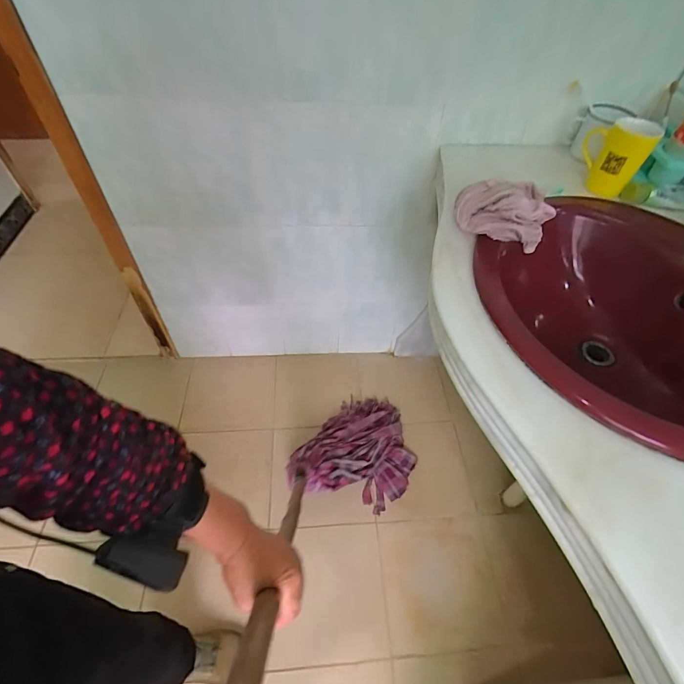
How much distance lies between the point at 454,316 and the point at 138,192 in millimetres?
775

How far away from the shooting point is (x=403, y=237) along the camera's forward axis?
108.2 cm

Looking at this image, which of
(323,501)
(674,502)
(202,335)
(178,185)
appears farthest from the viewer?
(202,335)

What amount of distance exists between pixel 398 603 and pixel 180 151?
1195 millimetres

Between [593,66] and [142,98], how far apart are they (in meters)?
0.92

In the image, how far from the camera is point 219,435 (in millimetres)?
1283

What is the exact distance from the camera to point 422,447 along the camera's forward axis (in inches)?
50.63

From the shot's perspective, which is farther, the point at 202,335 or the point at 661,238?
the point at 202,335

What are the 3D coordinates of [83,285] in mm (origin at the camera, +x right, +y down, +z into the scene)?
(-1143, -251, 1727)

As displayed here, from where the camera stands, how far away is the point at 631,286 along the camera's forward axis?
0.67 m

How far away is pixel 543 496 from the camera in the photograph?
0.45 meters

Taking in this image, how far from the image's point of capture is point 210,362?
146.5cm

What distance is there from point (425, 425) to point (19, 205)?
2.00 metres

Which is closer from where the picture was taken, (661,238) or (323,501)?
(661,238)

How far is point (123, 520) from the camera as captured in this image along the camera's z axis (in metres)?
0.32

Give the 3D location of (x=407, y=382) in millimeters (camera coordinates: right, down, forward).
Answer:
(240, 148, 1408)

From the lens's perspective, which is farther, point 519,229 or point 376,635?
point 376,635

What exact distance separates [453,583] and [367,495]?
12.30 inches

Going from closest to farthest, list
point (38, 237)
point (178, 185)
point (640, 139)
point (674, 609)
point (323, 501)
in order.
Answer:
point (674, 609) → point (640, 139) → point (178, 185) → point (323, 501) → point (38, 237)

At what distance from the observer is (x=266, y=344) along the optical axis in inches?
56.88

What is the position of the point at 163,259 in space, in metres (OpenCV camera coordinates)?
(-0.490, -0.227, 1.068)

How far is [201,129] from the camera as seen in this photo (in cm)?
80.0

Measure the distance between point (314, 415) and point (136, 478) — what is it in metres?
1.08
